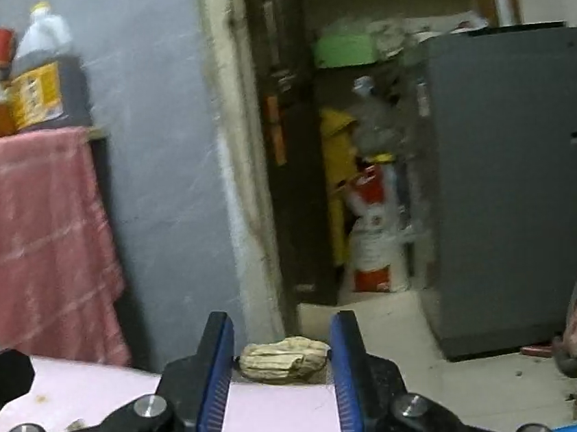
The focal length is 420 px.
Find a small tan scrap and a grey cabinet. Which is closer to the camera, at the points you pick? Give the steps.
Small tan scrap: at (286, 362), depth ≈ 11.8 cm
Grey cabinet: at (512, 184), depth ≈ 89.8 cm
Compare the depths: 11.8 < 89.8
Closer: small tan scrap
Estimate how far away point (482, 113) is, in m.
0.87
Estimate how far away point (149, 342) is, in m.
0.79
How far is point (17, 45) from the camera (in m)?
0.69
